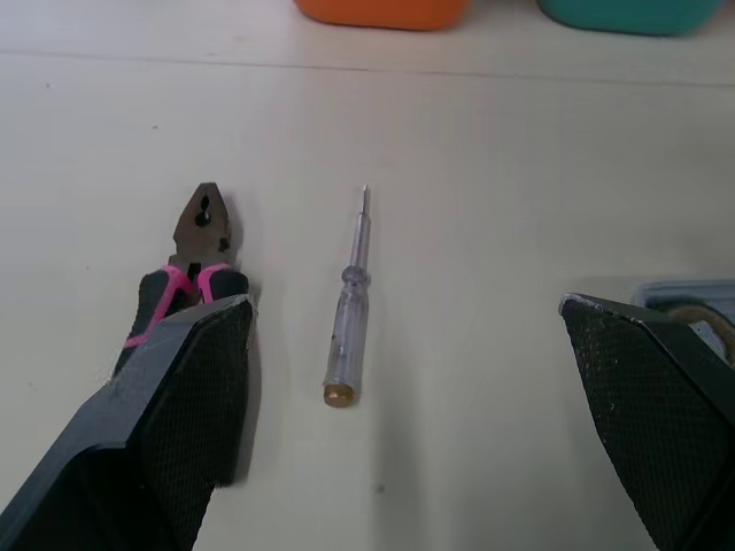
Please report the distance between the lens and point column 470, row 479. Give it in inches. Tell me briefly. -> It's 7.0 in away.
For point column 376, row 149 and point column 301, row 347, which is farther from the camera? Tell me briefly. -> Point column 376, row 149, by depth.
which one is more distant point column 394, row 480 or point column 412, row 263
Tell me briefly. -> My answer is point column 412, row 263.
